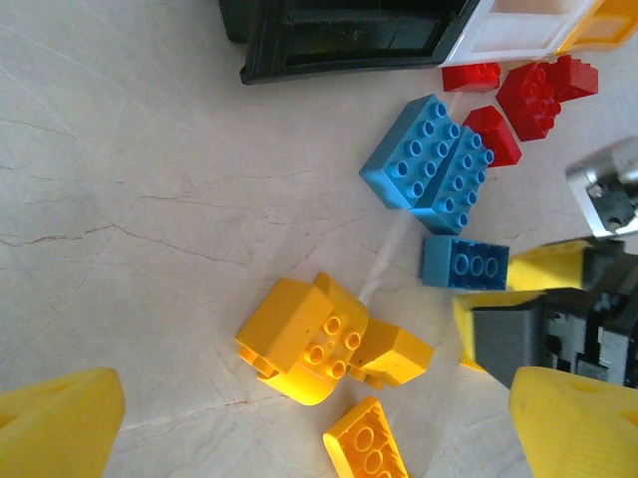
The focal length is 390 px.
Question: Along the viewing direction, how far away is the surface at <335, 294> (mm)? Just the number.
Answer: 197

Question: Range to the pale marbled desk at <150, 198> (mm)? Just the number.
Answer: 163

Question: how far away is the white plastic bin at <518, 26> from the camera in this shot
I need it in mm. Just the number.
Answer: 230

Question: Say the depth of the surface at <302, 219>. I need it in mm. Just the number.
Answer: 204

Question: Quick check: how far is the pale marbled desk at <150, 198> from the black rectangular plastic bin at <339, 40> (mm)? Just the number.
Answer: 104

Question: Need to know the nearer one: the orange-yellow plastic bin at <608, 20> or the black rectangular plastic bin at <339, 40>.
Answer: black rectangular plastic bin

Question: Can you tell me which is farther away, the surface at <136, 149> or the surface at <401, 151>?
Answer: surface at <401, 151>

